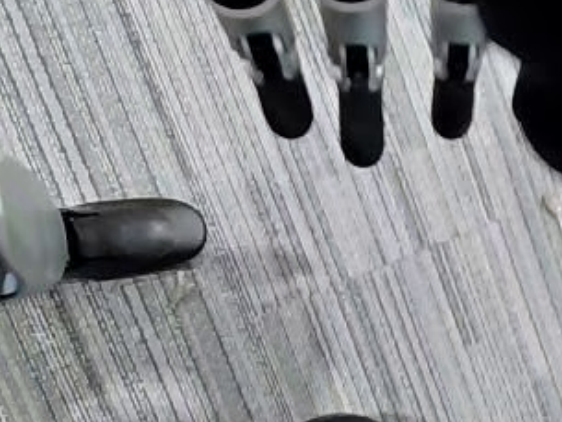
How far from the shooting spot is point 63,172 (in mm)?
543

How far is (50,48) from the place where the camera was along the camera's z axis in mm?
558

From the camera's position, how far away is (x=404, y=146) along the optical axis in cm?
60.1

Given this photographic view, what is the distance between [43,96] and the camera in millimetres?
551

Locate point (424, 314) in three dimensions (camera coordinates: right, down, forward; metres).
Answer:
(0.152, 0.109, 0.574)

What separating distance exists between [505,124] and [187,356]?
1.400ft

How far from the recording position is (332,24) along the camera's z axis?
5.75 inches

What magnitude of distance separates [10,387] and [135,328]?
10.2cm

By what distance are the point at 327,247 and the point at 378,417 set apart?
181mm

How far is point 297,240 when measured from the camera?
0.568m

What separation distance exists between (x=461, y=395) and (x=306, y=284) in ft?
0.679

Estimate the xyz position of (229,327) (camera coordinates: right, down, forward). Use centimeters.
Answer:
(-4.6, 10.9, 54.5)

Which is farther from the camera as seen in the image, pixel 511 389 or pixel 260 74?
pixel 511 389

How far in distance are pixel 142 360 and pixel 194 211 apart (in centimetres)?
14.0

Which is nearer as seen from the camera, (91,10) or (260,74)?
(260,74)

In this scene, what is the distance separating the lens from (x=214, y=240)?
55.5 cm

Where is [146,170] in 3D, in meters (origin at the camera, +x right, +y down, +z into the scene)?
(-0.116, -0.035, 0.554)

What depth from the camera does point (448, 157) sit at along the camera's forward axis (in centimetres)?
60.7

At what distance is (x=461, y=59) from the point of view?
15.0 centimetres

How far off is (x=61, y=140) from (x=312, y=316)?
0.267m

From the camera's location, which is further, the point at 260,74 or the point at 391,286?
the point at 391,286
